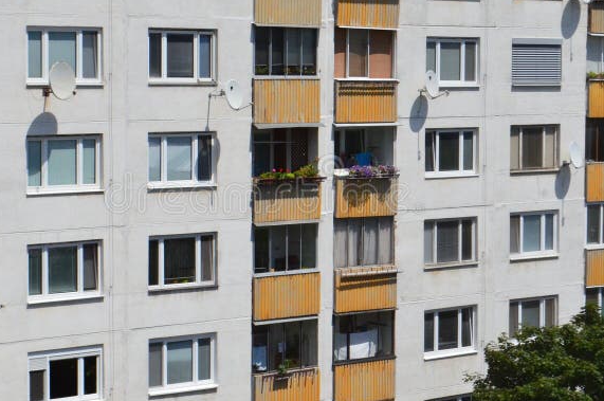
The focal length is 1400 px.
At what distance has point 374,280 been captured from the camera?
42.4 m

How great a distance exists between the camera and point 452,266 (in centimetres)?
4439

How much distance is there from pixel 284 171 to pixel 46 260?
7.96 metres

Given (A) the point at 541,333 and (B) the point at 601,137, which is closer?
(A) the point at 541,333

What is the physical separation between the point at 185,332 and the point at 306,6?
9912 mm

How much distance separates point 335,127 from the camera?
41.7 metres

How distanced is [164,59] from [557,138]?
49.0 feet

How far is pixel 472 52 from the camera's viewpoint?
44.5m

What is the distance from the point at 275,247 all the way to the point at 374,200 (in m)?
3.59

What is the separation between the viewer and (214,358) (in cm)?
3966

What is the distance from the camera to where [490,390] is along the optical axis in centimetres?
3847

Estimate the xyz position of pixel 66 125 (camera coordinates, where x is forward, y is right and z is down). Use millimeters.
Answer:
(36607, -6187, -1969)

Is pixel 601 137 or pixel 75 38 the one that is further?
pixel 601 137

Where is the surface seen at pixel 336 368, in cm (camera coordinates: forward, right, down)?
(4195, 104, 502)

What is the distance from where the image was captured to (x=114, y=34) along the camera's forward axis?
37.0 m

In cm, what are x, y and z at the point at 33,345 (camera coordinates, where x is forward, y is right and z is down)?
(3653, -702, 379)

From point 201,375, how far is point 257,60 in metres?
9.11

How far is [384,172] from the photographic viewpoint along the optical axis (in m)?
42.4

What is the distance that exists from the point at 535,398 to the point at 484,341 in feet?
27.0

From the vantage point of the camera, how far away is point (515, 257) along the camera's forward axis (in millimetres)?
45917

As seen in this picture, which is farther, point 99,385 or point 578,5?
point 578,5
